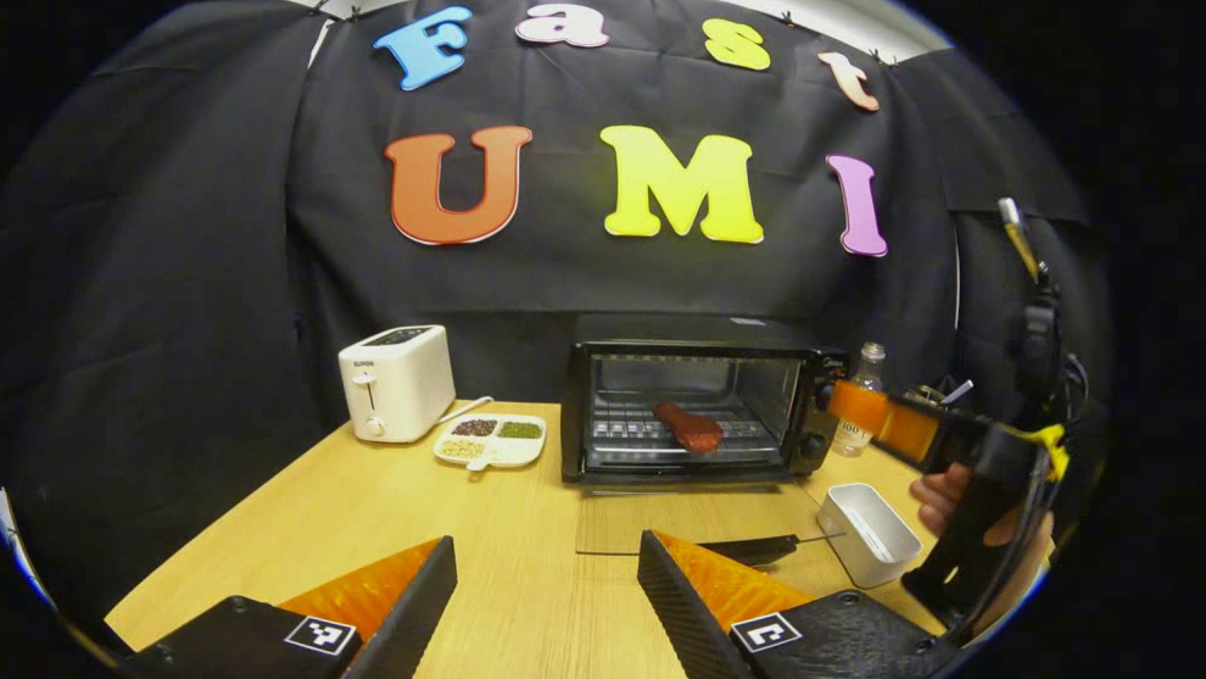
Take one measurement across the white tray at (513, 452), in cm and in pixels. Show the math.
Real size ≈ 14.9 cm
Edges: (439, 436), (544, 442)
Apparent size = √((544 - 439)² + (442 - 436)²) = 105 px
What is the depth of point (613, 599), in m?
0.268
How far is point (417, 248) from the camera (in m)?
0.687
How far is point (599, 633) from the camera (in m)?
0.230
